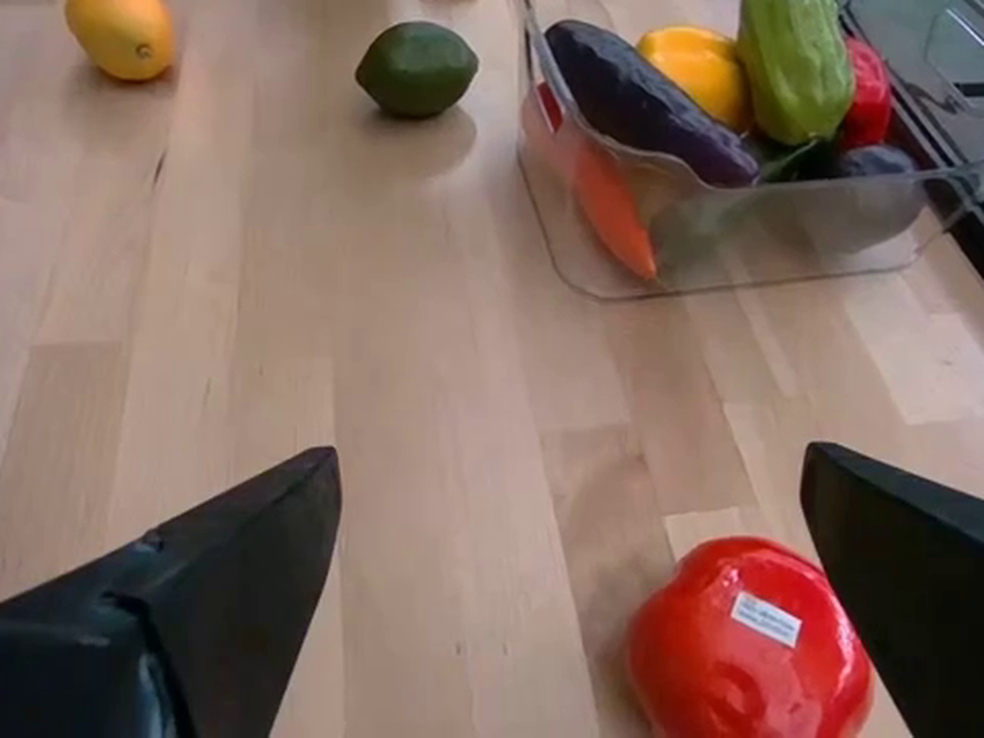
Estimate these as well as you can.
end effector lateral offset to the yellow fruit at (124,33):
Left by 23.8 centimetres
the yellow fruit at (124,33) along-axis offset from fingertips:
35.0 centimetres
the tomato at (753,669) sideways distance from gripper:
Right by 6.9 centimetres
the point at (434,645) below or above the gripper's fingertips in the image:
Below
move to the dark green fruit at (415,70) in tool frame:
Left by 6.1 centimetres, then up by 8.6 centimetres, then forward by 34.0 centimetres
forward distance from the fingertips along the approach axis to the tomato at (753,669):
6.5 centimetres
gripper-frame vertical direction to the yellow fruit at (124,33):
Up
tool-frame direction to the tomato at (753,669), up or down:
Down
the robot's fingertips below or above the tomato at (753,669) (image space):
Above
